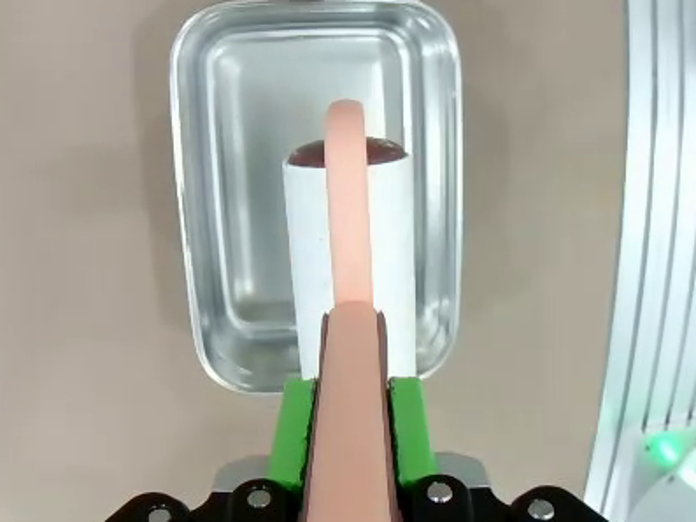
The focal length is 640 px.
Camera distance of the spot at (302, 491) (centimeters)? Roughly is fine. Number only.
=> 11
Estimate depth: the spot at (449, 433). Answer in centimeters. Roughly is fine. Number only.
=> 39
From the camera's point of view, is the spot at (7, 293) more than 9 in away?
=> yes
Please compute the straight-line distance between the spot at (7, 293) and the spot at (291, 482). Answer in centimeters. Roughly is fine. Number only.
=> 29
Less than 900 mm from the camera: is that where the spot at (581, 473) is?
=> yes
